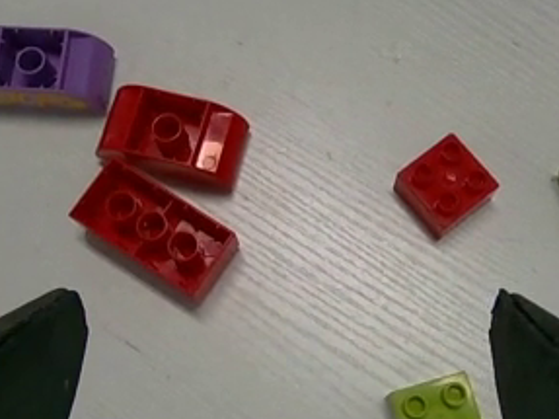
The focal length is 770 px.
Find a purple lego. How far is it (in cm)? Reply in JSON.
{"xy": [51, 69], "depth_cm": 34.4}
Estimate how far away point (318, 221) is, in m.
0.340
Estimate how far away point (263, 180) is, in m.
0.346
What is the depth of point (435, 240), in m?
0.337
